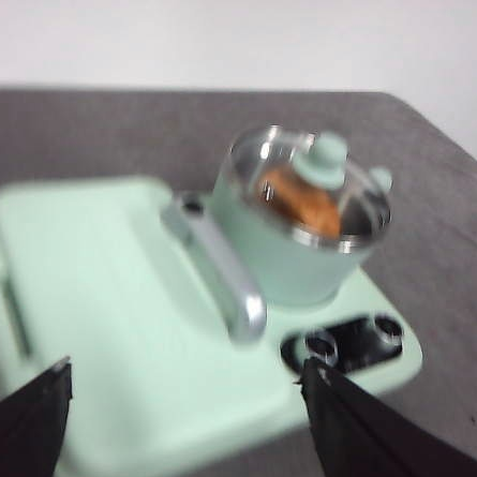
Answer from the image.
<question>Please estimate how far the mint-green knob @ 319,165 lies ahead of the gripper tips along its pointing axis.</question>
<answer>12 inches</answer>
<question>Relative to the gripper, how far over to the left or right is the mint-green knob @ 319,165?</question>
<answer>right 4 inches</answer>
